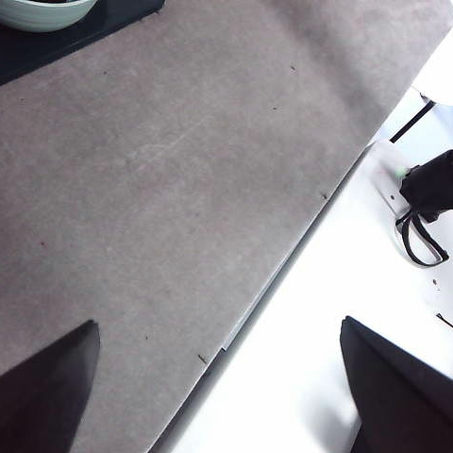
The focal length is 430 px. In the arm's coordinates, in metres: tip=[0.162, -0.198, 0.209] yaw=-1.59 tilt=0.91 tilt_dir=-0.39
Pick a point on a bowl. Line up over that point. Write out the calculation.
Bowl: pixel (22, 14)
Spot straight below the gripper: (97, 396)
Gap right in the image ≈ -0.094 m
Gap up in the image ≈ 0.238 m
Image right, in the arm's axes = (cos(yaw), sin(yaw)) = (cos(-1.59), sin(-1.59)) = (-0.019, -1.000)
Image up, in the arm's axes = (-sin(yaw), cos(yaw)) = (1.000, -0.019)
Move = gap right * image right + gap up * image up = -0.094 * (-0.019, -1.000) + 0.238 * (1.000, -0.019) = (0.240, 0.089) m
Goal = tip + move = (0.162, -0.198) + (0.240, 0.089) = (0.402, -0.109) m
Length of the move = sqrt(0.240^2 + 0.089^2) = 0.256 m
Lined up to begin with (within 0.02 m)? 0.256 >= 0.02, so no
